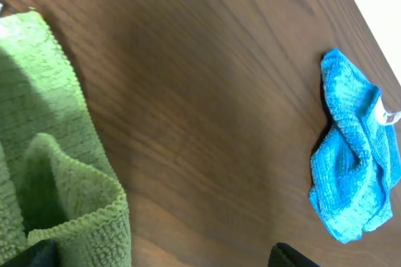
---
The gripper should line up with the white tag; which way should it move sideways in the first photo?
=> right
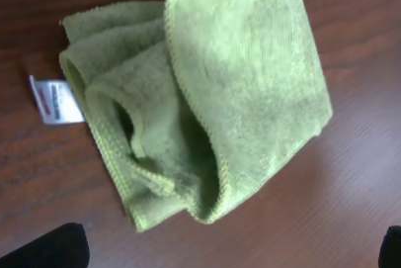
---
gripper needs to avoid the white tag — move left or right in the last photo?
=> right
